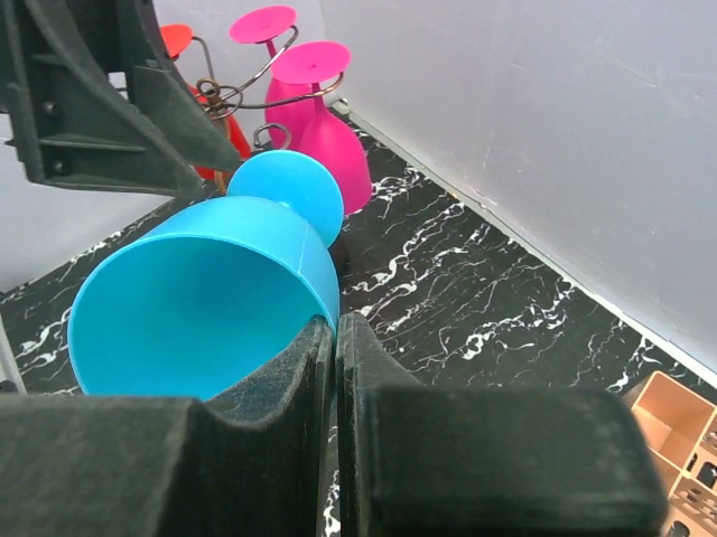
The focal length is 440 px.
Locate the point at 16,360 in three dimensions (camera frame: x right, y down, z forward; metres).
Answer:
(-0.520, 0.134, 0.660)

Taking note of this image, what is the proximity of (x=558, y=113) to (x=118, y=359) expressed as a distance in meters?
0.563

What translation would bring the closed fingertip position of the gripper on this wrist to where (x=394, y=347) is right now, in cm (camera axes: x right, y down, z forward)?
(5.7, 8.7, 46.4)

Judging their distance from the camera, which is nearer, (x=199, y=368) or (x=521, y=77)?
(x=199, y=368)

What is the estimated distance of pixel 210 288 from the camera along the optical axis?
0.182 metres

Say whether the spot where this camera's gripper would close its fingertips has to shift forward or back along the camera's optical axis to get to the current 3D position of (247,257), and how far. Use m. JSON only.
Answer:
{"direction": "forward", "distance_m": 0.038}

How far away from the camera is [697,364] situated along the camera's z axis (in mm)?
564

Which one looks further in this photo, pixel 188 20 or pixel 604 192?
pixel 188 20

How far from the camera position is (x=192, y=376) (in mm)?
170

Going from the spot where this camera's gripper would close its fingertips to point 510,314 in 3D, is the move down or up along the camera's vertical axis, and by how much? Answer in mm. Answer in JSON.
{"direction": "down", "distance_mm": 43}

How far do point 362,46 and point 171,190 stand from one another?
650 mm

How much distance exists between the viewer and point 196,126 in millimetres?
281

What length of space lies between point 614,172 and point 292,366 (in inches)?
21.95

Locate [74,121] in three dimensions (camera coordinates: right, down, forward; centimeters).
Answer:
(-14.8, -7.8, 22.6)

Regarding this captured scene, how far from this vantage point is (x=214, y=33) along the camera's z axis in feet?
2.326

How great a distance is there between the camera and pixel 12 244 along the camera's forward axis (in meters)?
0.724

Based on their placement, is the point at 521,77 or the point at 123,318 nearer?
the point at 123,318

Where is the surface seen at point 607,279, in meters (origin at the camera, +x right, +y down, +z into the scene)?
(0.350, 0.009, 0.617)

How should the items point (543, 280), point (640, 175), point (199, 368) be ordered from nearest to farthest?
point (199, 368)
point (640, 175)
point (543, 280)

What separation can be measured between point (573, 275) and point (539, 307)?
3.02 inches

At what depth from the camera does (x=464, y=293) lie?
2.130 feet

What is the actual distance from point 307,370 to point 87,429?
66mm

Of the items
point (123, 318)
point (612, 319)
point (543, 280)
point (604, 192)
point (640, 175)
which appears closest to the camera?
point (123, 318)

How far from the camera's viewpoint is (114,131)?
0.750 ft

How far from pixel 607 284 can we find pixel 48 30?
661mm

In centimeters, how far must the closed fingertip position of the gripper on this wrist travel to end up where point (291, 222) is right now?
3.8

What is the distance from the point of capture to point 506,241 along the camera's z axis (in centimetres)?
69.4
